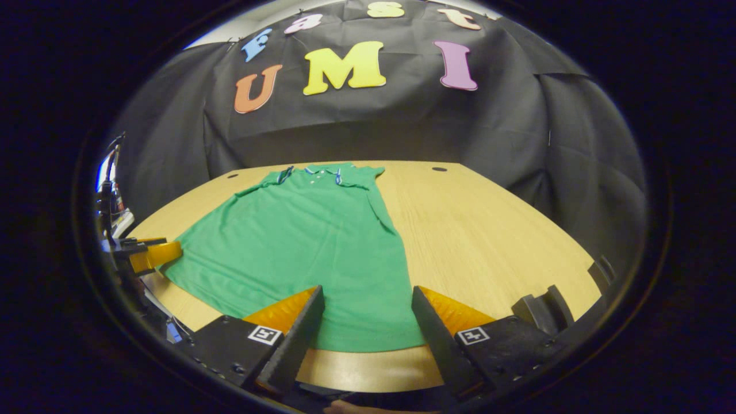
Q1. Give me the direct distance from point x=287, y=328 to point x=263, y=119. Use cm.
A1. 95 cm

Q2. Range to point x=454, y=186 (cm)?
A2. 44 cm

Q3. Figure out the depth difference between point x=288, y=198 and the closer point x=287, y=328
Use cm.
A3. 31 cm

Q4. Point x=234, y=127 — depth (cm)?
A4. 69 cm

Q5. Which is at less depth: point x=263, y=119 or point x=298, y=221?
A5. point x=298, y=221

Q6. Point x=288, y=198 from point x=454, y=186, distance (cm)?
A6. 41 cm

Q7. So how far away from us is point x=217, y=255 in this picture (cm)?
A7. 20 cm

